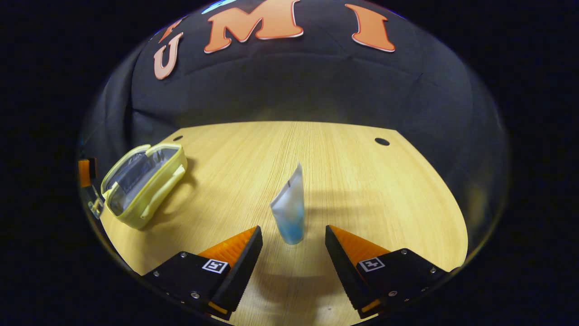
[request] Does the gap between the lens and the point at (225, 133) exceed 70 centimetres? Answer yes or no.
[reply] No.
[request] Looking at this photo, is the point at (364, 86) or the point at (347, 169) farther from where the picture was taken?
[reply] point at (364, 86)
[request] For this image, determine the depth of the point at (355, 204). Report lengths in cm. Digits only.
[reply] 22.3
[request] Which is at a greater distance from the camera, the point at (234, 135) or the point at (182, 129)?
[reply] point at (182, 129)
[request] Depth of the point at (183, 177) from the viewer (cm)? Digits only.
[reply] 30.6
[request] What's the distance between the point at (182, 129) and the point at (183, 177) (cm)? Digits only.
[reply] 52.8
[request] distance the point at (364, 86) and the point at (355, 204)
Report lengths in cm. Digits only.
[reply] 43.9
